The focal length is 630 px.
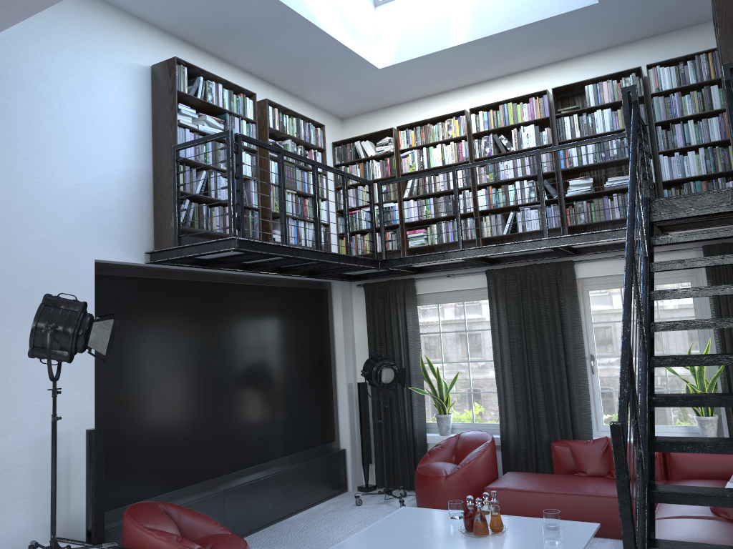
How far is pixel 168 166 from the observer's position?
521 centimetres

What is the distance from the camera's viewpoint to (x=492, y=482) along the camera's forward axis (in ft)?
19.9

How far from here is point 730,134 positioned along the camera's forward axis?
17.0 ft

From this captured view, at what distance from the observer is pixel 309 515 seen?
6.38m

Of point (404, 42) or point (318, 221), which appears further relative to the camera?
point (404, 42)

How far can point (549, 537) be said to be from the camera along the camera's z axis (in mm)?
4357

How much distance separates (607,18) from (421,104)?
2.35m

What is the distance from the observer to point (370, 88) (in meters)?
7.19

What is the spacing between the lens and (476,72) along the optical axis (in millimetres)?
6933

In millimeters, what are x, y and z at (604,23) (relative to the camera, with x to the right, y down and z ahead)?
(2249, -2130, 5993)

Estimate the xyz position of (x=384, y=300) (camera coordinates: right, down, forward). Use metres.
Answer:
(0.21, 0.61, 7.48)

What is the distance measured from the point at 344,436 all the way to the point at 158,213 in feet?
11.9

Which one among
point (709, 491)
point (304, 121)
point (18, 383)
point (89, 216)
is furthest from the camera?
point (304, 121)

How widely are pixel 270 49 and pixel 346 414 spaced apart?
4137 mm

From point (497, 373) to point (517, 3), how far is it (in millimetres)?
3713

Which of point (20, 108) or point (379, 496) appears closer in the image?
point (20, 108)

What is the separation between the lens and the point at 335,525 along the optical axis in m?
5.98

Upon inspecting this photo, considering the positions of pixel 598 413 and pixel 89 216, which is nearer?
pixel 89 216

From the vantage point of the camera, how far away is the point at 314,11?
5695mm

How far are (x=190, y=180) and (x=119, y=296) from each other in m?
1.10

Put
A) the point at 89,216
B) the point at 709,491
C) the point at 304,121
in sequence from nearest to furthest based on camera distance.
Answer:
the point at 709,491 → the point at 89,216 → the point at 304,121

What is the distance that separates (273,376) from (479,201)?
284 cm

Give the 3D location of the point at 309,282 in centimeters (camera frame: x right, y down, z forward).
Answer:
(-65, 38, 727)
